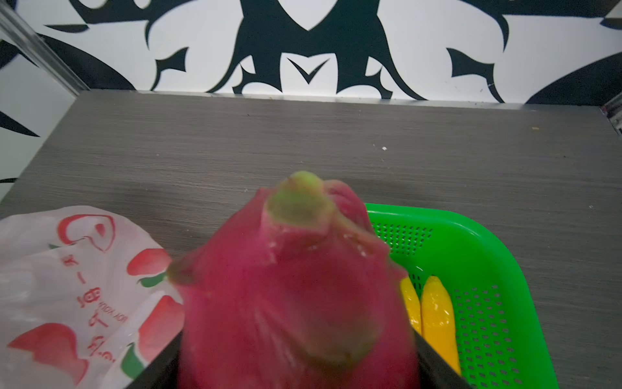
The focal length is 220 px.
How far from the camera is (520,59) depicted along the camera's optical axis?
1.265 feet

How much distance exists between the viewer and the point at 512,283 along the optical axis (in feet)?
0.682

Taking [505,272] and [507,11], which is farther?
[507,11]

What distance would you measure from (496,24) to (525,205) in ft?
0.896

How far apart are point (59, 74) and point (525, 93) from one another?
1.033 metres

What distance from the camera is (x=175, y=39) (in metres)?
0.439

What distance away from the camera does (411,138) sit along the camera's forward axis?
40.9cm

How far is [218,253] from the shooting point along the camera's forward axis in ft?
0.233

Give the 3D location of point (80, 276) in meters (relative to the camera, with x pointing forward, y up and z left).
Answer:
(0.221, -0.076, 0.222)

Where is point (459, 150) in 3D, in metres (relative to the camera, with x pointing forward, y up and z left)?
(0.390, 0.076, -0.291)

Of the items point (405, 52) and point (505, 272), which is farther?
point (405, 52)

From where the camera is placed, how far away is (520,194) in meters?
0.347

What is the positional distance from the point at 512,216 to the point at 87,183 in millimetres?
742

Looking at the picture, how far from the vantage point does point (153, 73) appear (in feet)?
1.676

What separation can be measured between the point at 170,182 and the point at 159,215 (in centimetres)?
6.1

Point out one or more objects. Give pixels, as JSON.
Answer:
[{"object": "held dragon fruit", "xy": [285, 286]}]

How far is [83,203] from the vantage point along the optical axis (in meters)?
0.399

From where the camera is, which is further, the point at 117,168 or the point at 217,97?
the point at 217,97
